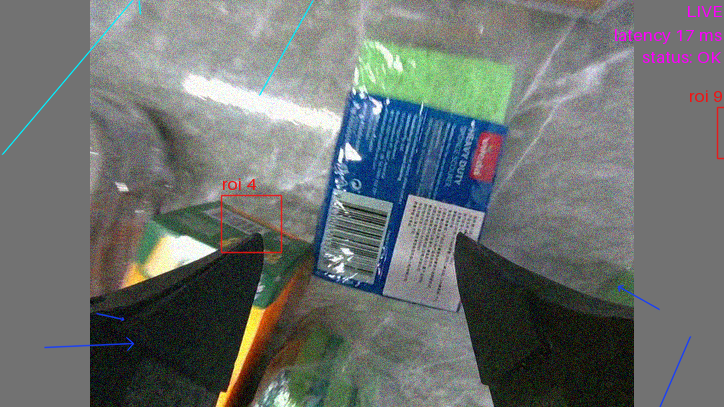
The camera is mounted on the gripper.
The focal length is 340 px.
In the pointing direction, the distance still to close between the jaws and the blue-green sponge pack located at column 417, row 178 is 2.4 centimeters.
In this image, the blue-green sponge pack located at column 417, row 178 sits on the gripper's right.
